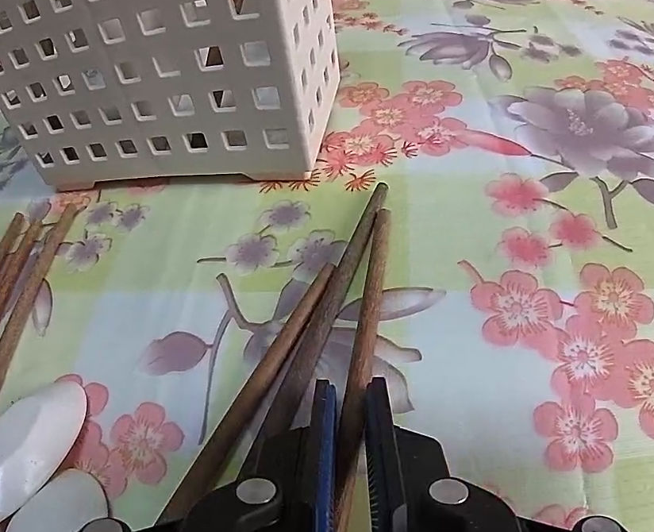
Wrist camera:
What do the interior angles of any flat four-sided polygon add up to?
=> They add up to 360 degrees.
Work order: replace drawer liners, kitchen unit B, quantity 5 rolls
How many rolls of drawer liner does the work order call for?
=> 5 rolls
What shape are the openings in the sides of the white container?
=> Roughly square
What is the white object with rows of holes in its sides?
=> A plastic basket
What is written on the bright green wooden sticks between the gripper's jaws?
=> The sticks between the jaws are brown, not bright green, and no writing can be seen on them.
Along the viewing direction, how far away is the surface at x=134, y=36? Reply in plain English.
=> The surface at x=134, y=36 is at a depth of 0.149 m.
